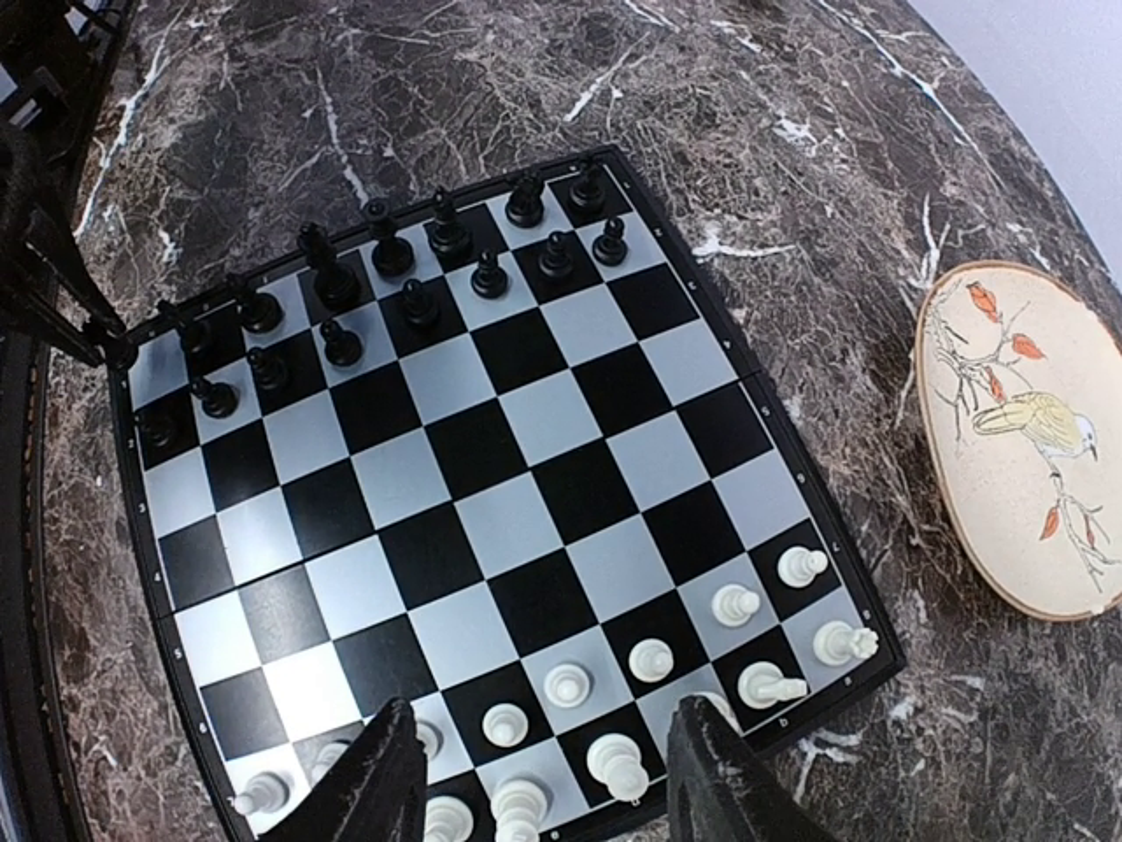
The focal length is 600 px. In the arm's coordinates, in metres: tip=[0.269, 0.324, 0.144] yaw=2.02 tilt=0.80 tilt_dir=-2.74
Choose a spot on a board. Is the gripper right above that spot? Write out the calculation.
Board: pixel (532, 486)
Going straight down, the gripper lands at: (533, 680)
Gap right in the picture ≈ -0.002 m
Gap up in the picture ≈ 0.073 m
Picture right, in the arm's axes = (cos(yaw), sin(yaw)) = (cos(2.02), sin(2.02)) = (-0.434, 0.901)
Picture up, in the arm's axes = (-sin(yaw), cos(yaw)) = (-0.901, -0.434)
Move = gap right × picture right + gap up × picture up = -0.002 × (-0.434, 0.901) + 0.073 × (-0.901, -0.434) = (-0.065, -0.033) m
Goal = tip + move = (0.269, 0.324) + (-0.065, -0.033) = (0.204, 0.291) m
Distance to move = √((-0.065)² + (-0.033)²) = 0.073 m
Lined up (within 0.02 m)? 0.073 ≥ 0.02, so no
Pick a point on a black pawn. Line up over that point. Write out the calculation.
Black pawn: pixel (340, 342)
Going straight down, the gripper lands at: (533, 680)
Gap right in the picture ≈ -0.081 m
Gap up in the picture ≈ 0.130 m
Picture right, in the arm's axes = (cos(yaw), sin(yaw)) = (cos(2.02), sin(2.02)) = (-0.434, 0.901)
Picture up, in the arm's axes = (-sin(yaw), cos(yaw)) = (-0.901, -0.434)
Move = gap right × picture right + gap up × picture up = -0.081 × (-0.434, 0.901) + 0.130 × (-0.901, -0.434) = (-0.082, -0.129) m
Goal = tip + move = (0.269, 0.324) + (-0.082, -0.129) = (0.187, 0.195) m
Distance to move = √((-0.082)² + (-0.129)²) = 0.153 m
Lined up already (within 0.02 m)? 0.153 ≥ 0.02, so no
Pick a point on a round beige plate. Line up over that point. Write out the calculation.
Round beige plate: pixel (1019, 367)
Going straight down, the gripper lands at: (533, 680)
Gap right in the picture ≈ 0.265 m
Gap up in the picture ≈ 0.135 m
Picture right, in the arm's axes = (cos(yaw), sin(yaw)) = (cos(2.02), sin(2.02)) = (-0.434, 0.901)
Picture up, in the arm's axes = (-sin(yaw), cos(yaw)) = (-0.901, -0.434)
Move = gap right × picture right + gap up × picture up = 0.265 × (-0.434, 0.901) + 0.135 × (-0.901, -0.434) = (-0.237, 0.180) m
Goal = tip + move = (0.269, 0.324) + (-0.237, 0.180) = (0.032, 0.504) m
Distance to move = √((-0.237)² + 0.180²) = 0.298 m
Lined up already (within 0.02 m)? 0.298 ≥ 0.02, so no
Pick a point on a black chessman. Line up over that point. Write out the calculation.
Black chessman: pixel (391, 255)
Going straight down, the gripper lands at: (533, 680)
Gap right in the picture ≈ -0.063 m
Gap up in the picture ≈ 0.171 m
Picture right, in the arm's axes = (cos(yaw), sin(yaw)) = (cos(2.02), sin(2.02)) = (-0.434, 0.901)
Picture up, in the arm's axes = (-sin(yaw), cos(yaw)) = (-0.901, -0.434)
Move = gap right × picture right + gap up × picture up = -0.063 × (-0.434, 0.901) + 0.171 × (-0.901, -0.434) = (-0.127, -0.131) m
Goal = tip + move = (0.269, 0.324) + (-0.127, -0.131) = (0.142, 0.193) m
Distance to move = √((-0.127)² + (-0.131)²) = 0.182 m
Lined up already (within 0.02 m)? 0.182 ≥ 0.02, so no
